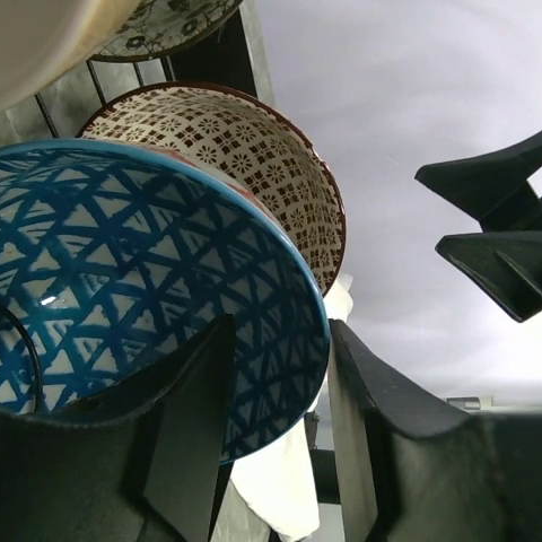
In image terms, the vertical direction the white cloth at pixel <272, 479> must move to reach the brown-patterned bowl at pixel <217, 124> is up.
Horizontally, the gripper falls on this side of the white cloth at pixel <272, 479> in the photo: right
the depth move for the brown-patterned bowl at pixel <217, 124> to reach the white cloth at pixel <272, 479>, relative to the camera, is farther
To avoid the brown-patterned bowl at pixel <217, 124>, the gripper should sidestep right.
